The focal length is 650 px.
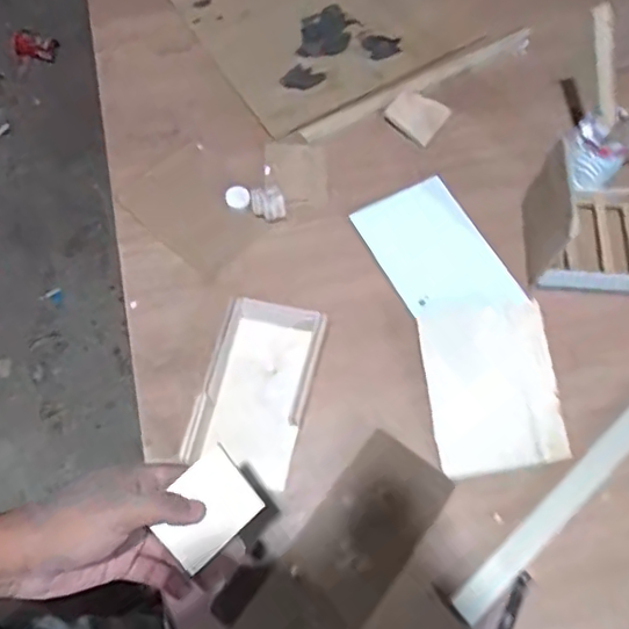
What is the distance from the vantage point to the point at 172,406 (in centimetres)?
66.1

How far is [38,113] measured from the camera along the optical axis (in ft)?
5.507

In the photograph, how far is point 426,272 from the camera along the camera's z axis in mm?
712

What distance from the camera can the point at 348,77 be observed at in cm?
83.2

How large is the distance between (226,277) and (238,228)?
0.204 ft

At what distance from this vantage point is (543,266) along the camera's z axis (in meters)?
0.701

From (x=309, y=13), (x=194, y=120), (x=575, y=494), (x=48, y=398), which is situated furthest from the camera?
(x=48, y=398)

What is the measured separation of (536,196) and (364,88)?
10.17 inches

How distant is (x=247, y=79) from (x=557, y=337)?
0.490 m

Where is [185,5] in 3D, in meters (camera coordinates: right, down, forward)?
(-0.172, -0.412, 0.871)

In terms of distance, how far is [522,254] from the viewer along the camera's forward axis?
719 millimetres

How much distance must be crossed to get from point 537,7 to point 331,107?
13.79 inches

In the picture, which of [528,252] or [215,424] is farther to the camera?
[528,252]

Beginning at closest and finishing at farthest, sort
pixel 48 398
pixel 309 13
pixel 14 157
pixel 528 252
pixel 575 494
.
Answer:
pixel 575 494, pixel 528 252, pixel 309 13, pixel 48 398, pixel 14 157

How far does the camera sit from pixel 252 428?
2.137 ft

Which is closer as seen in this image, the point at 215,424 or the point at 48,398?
the point at 215,424

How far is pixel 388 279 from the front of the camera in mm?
714

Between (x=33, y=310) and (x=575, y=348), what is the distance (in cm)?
120.1

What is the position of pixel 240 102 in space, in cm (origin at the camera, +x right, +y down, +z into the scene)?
(-9.1, -26.3, 81.2)

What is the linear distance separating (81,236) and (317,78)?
0.902m

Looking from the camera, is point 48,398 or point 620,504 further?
point 48,398

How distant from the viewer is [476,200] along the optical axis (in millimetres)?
758

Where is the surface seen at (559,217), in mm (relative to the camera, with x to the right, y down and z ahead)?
(259, -102, 691)
